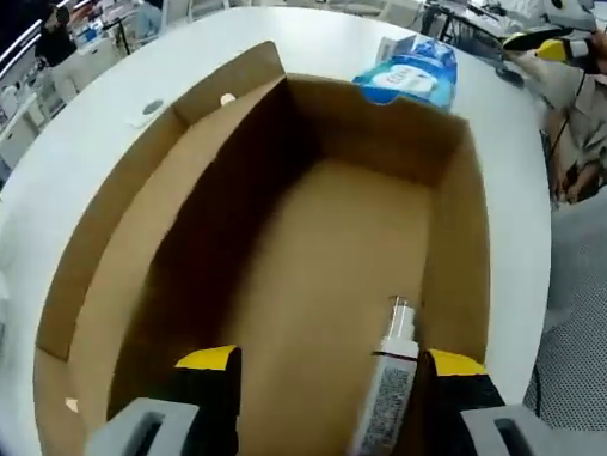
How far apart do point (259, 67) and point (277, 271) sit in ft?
0.559

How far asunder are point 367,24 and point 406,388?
79.7 centimetres

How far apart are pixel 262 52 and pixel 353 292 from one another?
207 mm

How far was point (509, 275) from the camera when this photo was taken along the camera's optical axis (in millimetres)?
178

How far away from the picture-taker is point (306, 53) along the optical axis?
0.390 m

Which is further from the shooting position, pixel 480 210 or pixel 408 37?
pixel 408 37

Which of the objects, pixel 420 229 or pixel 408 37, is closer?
pixel 420 229

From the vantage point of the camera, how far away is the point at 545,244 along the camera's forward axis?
0.622ft

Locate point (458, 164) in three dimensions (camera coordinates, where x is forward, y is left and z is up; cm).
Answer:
(16.3, -11.8, 5.0)

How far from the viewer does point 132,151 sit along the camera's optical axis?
20.7 centimetres

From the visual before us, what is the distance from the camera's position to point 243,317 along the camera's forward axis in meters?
0.171

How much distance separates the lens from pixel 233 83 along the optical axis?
0.202 metres

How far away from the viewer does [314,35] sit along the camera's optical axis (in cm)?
45.1

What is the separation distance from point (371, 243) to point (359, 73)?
0.305 meters

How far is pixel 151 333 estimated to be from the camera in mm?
102

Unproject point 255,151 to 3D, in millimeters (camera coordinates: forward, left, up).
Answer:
(171, 35, 54)

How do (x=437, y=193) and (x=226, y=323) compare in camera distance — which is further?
(x=437, y=193)

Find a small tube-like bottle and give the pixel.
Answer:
(386, 396)

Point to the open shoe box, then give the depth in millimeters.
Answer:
(298, 223), 207 millimeters
